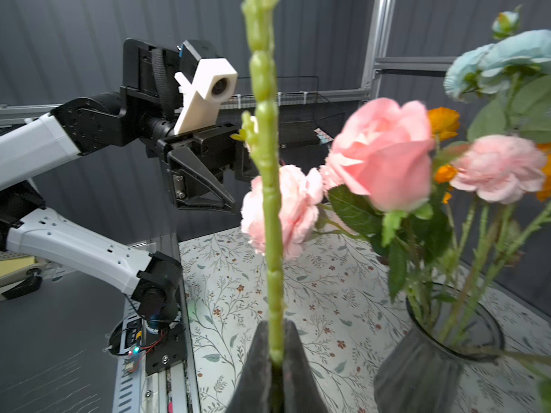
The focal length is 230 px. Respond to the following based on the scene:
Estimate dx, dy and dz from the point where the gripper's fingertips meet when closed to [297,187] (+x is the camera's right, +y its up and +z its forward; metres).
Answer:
(0.014, 0.062, 0.073)

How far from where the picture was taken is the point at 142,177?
0.671m

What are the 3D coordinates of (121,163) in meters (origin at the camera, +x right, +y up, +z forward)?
(-0.418, 0.108, 0.634)

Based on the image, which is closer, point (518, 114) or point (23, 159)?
point (518, 114)

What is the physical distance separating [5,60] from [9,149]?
30.9 centimetres

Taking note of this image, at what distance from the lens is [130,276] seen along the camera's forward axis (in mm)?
409

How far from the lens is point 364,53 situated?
2.595 ft

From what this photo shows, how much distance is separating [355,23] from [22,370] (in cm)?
113.5

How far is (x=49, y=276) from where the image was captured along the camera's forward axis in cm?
61.9

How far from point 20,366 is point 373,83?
45.28 inches

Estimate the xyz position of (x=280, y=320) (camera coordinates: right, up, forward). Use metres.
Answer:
(0.001, -0.033, 0.072)

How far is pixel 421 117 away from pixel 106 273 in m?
0.489

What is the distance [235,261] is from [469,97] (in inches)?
23.94

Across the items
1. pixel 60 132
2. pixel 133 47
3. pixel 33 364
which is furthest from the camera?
pixel 33 364

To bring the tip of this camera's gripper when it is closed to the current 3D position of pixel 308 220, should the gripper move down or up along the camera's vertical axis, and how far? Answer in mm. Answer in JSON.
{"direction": "up", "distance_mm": 40}

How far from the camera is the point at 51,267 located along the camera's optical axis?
646 millimetres

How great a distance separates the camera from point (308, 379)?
67mm

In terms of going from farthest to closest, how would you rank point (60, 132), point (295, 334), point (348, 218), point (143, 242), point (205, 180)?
1. point (143, 242)
2. point (60, 132)
3. point (205, 180)
4. point (348, 218)
5. point (295, 334)

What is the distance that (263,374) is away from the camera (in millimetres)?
64

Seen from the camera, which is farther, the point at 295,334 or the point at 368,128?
the point at 368,128

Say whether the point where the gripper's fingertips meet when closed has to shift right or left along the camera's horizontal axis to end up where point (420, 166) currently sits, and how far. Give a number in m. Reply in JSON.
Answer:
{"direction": "right", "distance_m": 0.073}

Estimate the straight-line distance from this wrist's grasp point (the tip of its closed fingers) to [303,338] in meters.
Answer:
0.441

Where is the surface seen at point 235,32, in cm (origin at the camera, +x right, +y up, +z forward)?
(-10.5, 42.6, 60.2)

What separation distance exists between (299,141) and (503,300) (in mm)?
624

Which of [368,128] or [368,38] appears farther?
[368,38]

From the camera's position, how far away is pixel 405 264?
179mm

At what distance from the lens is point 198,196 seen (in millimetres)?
262
